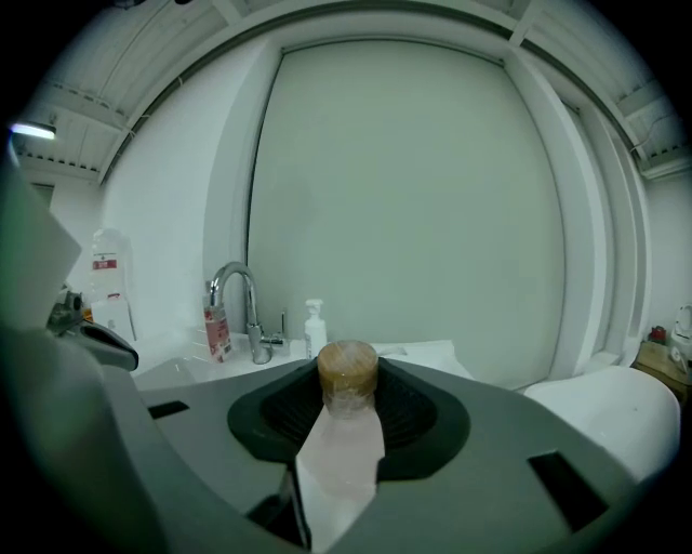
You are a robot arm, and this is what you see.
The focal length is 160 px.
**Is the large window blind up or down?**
Pulled down

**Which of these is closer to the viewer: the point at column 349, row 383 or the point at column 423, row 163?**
The point at column 349, row 383.

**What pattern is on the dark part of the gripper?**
Fine parallel ridges

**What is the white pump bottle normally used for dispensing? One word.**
Soap

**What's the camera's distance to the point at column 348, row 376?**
0.080 metres.

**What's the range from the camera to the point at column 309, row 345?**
0.332 metres.

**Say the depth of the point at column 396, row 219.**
0.486 metres.

